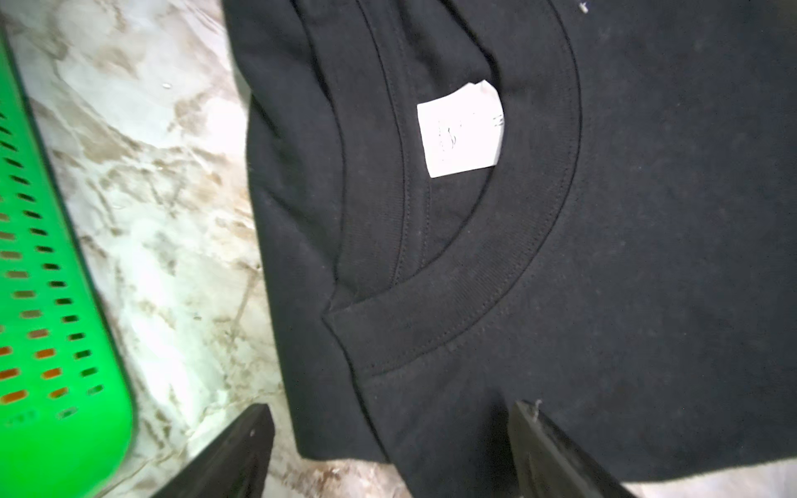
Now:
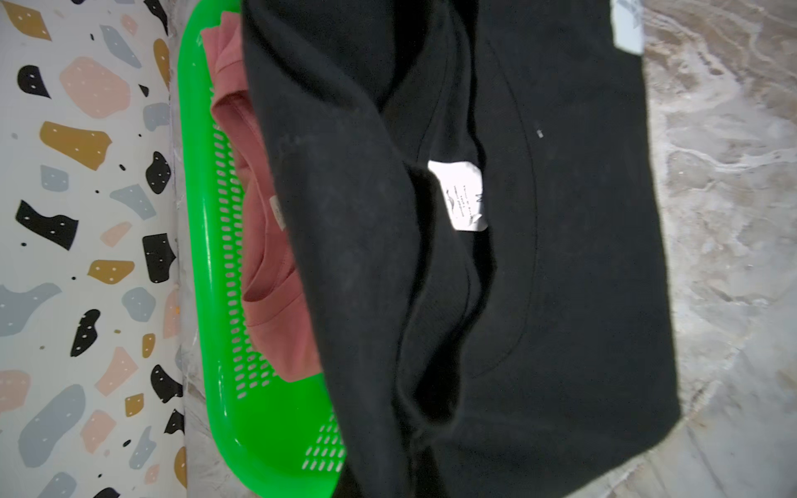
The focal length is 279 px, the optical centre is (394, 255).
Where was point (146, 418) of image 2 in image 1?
out of view
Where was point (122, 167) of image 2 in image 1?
out of view
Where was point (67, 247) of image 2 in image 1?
out of view
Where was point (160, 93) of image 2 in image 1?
out of view
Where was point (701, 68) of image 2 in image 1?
out of view
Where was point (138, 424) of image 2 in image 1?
out of view
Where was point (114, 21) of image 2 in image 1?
out of view
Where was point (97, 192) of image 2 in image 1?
out of view
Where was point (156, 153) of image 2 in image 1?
out of view
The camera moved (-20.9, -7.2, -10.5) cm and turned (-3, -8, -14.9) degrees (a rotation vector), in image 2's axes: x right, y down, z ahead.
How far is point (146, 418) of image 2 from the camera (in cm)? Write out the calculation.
In image 1: out of view, so can't triangulate
Depth by eye ≈ 32.3 cm
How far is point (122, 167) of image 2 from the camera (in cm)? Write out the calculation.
In image 1: out of view, so can't triangulate
Depth by eye ≈ 31.8 cm
